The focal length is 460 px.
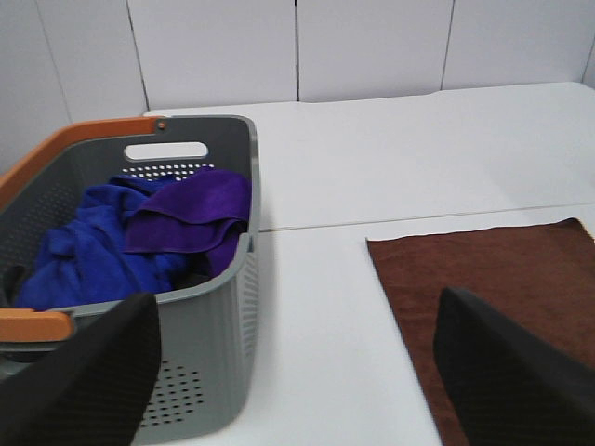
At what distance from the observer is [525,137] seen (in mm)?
940

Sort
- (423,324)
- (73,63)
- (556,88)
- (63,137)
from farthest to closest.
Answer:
(556,88), (73,63), (63,137), (423,324)

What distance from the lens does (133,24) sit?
989mm

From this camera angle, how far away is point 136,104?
106.4 centimetres

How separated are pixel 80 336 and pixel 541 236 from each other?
701 millimetres

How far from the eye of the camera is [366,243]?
2.207ft

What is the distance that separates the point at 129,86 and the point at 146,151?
25.9 cm

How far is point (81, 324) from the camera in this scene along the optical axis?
12.73 inches

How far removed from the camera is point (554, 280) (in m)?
0.594

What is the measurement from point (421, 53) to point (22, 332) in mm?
1018

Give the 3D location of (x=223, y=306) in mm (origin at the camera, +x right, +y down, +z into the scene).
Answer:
(-55, 80, 353)

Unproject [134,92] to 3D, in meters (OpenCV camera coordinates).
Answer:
(-0.367, -0.251, 1.049)

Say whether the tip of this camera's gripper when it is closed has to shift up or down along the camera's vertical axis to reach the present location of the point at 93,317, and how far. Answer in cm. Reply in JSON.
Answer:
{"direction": "down", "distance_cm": 4.7}

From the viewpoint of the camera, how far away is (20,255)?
506 mm

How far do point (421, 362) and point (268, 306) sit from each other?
192 mm

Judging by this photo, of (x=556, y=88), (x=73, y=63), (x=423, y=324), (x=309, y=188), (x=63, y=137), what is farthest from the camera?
(x=556, y=88)

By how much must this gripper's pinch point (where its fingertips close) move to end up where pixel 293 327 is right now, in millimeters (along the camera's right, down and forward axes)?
(-3, 117, 424)

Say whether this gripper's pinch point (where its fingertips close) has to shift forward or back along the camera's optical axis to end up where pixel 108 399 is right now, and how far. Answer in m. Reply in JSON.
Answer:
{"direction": "back", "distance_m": 0.030}

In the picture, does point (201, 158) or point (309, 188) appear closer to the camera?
point (201, 158)

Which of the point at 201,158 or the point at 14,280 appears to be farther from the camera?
the point at 201,158

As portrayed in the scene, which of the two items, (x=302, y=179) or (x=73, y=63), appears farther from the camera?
(x=73, y=63)

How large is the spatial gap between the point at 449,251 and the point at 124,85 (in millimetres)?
786

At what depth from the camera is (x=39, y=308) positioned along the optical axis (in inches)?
18.13

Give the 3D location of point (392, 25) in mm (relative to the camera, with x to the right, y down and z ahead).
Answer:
(220, -403, 1049)

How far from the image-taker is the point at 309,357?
50.9cm

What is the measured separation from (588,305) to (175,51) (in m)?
0.904

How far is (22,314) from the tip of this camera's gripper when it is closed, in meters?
0.274
